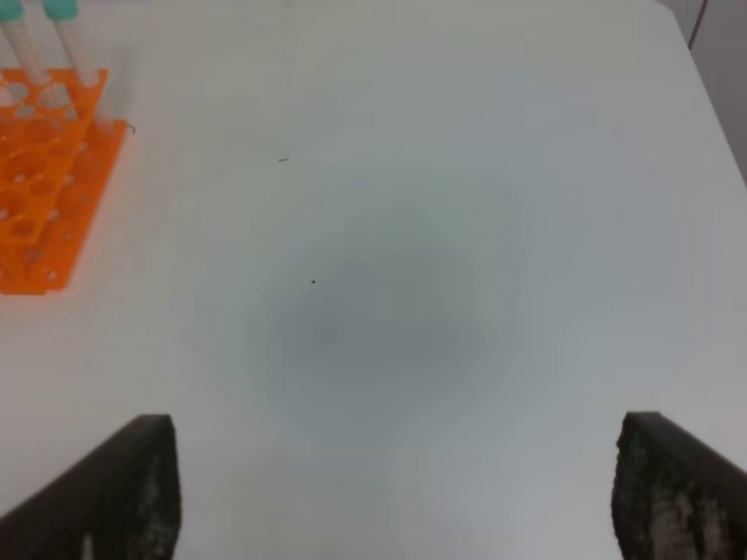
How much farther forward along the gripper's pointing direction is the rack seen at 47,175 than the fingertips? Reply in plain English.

0.35 meters along the approach axis.

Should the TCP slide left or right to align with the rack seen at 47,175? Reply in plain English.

From what I can see, left.

